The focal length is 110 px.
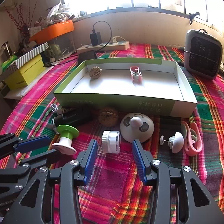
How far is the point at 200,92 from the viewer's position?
0.578 ft

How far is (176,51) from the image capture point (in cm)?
36.6

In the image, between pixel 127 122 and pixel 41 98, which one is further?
pixel 41 98

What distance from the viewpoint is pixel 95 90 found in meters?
0.217

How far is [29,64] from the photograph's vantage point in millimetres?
332

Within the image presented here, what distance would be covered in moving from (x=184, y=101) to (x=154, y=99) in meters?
0.044

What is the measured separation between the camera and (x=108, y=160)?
0.121 metres

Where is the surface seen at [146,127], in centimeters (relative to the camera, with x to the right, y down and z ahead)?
(4.2, 1.9, 12.2)

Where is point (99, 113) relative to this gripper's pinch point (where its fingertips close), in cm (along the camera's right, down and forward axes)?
(-2.1, -3.9, 2.3)

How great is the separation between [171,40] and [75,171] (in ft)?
2.109

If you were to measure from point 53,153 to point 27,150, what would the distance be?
52mm

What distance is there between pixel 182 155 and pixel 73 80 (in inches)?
10.04

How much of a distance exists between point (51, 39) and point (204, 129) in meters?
0.679

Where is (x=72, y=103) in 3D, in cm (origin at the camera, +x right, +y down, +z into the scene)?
(-7.1, -1.5, 18.3)

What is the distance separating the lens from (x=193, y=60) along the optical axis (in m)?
0.194

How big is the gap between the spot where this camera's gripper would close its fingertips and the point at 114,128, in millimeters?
29

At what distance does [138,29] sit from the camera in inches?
16.68

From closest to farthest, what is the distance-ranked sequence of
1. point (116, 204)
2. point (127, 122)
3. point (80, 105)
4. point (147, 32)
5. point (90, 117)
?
point (116, 204) < point (127, 122) < point (90, 117) < point (80, 105) < point (147, 32)

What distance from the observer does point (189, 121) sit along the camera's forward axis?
0.135 meters

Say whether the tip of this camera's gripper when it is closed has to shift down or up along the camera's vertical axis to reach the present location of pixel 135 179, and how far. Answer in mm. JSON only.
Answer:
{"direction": "down", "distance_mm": 36}

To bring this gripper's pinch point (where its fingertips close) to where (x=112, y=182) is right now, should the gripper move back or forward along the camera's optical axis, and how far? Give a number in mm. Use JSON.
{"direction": "back", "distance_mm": 26}

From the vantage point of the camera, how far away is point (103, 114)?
0.144 meters

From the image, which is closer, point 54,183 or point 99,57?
point 54,183

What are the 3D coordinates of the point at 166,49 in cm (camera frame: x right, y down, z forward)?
(25.4, -29.7, 38.4)

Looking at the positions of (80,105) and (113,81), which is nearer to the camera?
(80,105)

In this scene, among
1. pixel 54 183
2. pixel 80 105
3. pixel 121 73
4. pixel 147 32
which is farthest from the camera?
pixel 147 32

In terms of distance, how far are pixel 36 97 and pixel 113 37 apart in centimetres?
40.4
